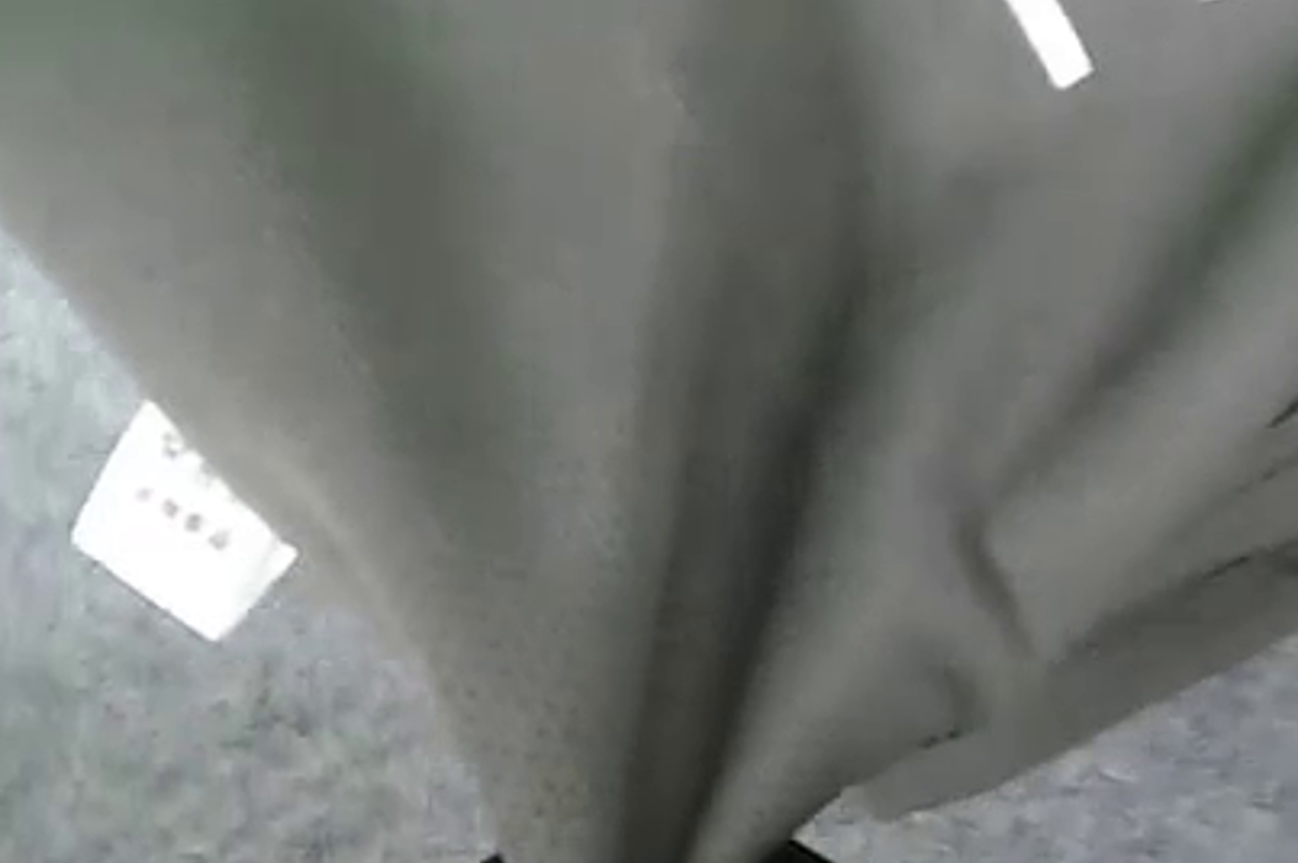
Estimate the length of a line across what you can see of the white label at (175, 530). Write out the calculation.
True span ≈ 2.6 cm
Opposite edges: (104, 466), (257, 603)
Span in the image = √((257 − 104)² + (603 − 466)²) = 205 px
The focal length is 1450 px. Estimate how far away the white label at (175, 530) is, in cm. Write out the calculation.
Depth = focal length × true span / span in the image = 1450 × 2.6 / 205 = 18.4 cm
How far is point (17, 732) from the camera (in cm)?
21.5
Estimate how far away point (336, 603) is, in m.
0.193
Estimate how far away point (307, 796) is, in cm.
21.1
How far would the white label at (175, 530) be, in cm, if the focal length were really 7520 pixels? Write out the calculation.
Depth = focal length × true span / span in the image = 7520 × 2.6 / 205 = 95.4 cm
